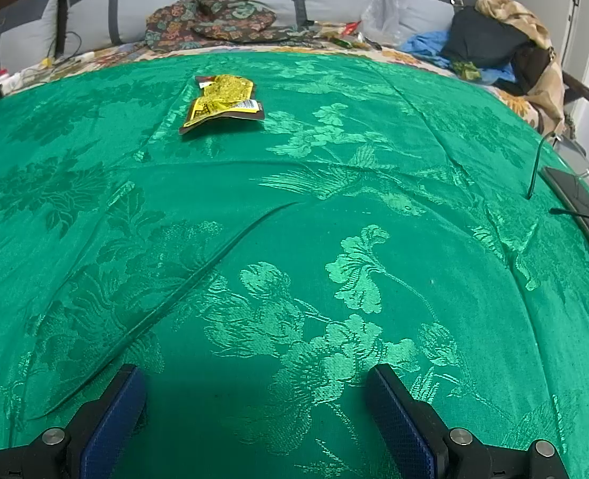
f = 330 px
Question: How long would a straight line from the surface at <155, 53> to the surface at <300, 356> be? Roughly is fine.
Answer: 38 inches or so.

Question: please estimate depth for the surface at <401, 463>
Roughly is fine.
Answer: Looks like 3 inches.

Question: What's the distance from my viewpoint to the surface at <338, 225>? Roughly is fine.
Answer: Its depth is about 7 inches.

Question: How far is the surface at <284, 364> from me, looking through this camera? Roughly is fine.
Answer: Close to 5 inches.

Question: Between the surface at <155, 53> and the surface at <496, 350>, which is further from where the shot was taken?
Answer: Looks like the surface at <155, 53>.

